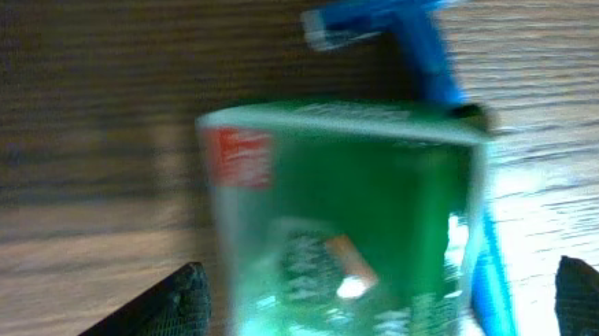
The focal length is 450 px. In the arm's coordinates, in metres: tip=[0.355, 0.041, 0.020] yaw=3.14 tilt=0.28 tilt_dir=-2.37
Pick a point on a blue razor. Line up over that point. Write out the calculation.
Blue razor: pixel (432, 43)
Where the gripper would land: (365, 287)
Offset right in the image ≈ 0.019 m
Offset up in the image ≈ 0.050 m
Image right, in the arm's axes = (cos(yaw), sin(yaw)) = (cos(3.14), sin(3.14)) = (-1.000, 0.002)
Image up, in the arm's axes = (-sin(yaw), cos(yaw)) = (-0.002, -1.000)
Move = offset right · image right + offset up · image up = 0.019 · (-1.000, 0.002) + 0.050 · (-0.002, -1.000) = (-0.019, -0.050) m
Target = tip + move = (0.355, 0.041) + (-0.019, -0.050) = (0.336, -0.009) m
Distance to move = √((-0.019)² + (-0.050)²) = 0.053 m
Lined up before the move (within 0.02 m)? 0.053 ≥ 0.02, so no
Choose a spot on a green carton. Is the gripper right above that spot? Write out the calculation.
Green carton: pixel (341, 237)
Where the gripper would land: (365, 287)
Offset right in the image ≈ -0.006 m
Offset up in the image ≈ 0.015 m
Image right, in the arm's axes = (cos(yaw), sin(yaw)) = (cos(3.14), sin(3.14)) = (-1.000, 0.002)
Image up, in the arm's axes = (-sin(yaw), cos(yaw)) = (-0.002, -1.000)
Move = offset right · image right + offset up · image up = -0.006 · (-1.000, 0.002) + 0.015 · (-0.002, -1.000) = (0.006, -0.015) m
Target = tip + move = (0.355, 0.041) + (0.006, -0.015) = (0.361, 0.026) m
Distance to move = √(0.006² + (-0.015)²) = 0.016 m
Lined up (within 0.02 m)? 0.016 < 0.02, so yes
